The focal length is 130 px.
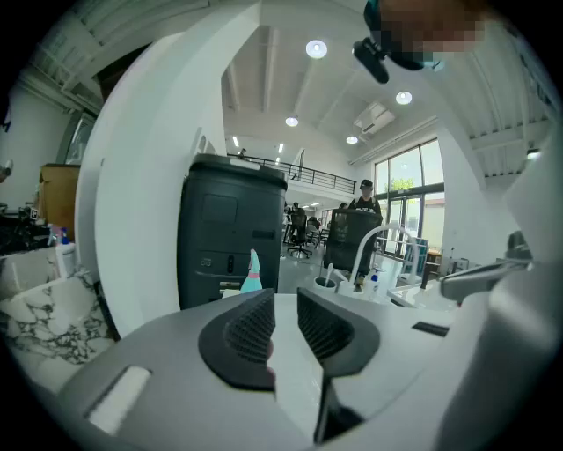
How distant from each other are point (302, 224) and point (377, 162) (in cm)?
544.7

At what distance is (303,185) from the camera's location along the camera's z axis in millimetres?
5508

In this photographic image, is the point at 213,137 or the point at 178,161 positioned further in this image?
the point at 213,137

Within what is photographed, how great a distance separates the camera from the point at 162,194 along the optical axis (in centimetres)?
35.5

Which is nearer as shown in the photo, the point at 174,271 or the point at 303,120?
the point at 174,271

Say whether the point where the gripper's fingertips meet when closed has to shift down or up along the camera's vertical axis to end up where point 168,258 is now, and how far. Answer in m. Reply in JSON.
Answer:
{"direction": "down", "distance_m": 0.081}

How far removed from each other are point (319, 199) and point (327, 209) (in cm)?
70.6

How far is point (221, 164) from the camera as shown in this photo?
0.50 meters

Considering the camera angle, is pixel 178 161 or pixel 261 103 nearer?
pixel 178 161

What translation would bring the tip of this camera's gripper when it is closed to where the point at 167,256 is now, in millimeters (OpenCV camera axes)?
(-458, 72, 306)

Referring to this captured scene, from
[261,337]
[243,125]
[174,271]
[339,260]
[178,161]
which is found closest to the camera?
[261,337]

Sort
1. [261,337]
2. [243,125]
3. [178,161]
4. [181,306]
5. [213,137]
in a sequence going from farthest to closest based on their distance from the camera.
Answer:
[243,125] → [213,137] → [181,306] → [178,161] → [261,337]

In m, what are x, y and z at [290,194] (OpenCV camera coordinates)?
(0.344, -1.354, 5.806)

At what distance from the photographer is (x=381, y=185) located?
5.26 m

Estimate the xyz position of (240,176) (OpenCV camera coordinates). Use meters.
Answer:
(-0.195, -0.221, 0.577)

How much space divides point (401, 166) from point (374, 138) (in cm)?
162.3

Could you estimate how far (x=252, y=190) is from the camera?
0.61 metres

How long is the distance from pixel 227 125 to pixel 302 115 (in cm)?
303.2

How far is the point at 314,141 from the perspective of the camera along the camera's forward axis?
16.853 feet

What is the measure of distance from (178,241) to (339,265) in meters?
1.29

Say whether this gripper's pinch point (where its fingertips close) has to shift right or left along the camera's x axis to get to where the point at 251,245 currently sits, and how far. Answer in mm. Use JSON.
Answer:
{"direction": "left", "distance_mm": 163}

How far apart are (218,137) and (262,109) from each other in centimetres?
361.7

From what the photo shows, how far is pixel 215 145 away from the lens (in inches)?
79.60

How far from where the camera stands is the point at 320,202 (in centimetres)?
622.3

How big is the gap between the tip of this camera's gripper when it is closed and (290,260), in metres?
2.72

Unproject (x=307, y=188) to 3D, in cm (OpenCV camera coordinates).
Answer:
(105.3, -157.9, 556.4)

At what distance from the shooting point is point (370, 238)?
3.763 feet
